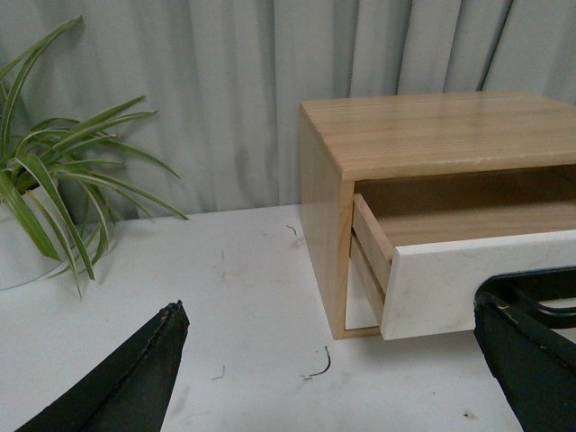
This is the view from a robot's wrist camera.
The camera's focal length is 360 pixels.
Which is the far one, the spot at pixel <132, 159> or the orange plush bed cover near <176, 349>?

Not in the image

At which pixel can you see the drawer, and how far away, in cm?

<432, 284>, 23 cm

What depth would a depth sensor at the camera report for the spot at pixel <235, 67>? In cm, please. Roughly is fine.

53 cm

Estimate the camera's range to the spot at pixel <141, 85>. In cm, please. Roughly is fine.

53 cm

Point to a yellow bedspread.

Can't see any yellow bedspread

